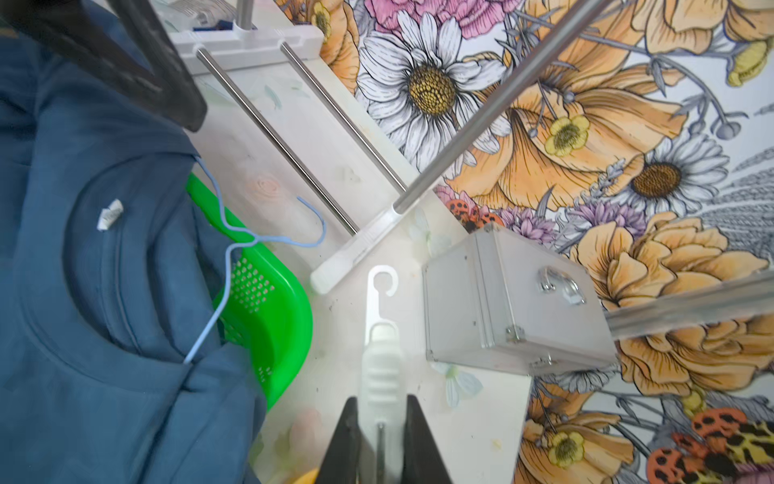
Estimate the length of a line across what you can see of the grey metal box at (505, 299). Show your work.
Physical size ≈ 28.7 cm
Edges: (424, 303), (596, 295)
Size in pixels = sqrt((596 - 424)^2 + (303 - 295)^2) = 172 px
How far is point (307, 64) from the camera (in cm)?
58.2
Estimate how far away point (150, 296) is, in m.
0.196
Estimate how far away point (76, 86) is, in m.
0.197
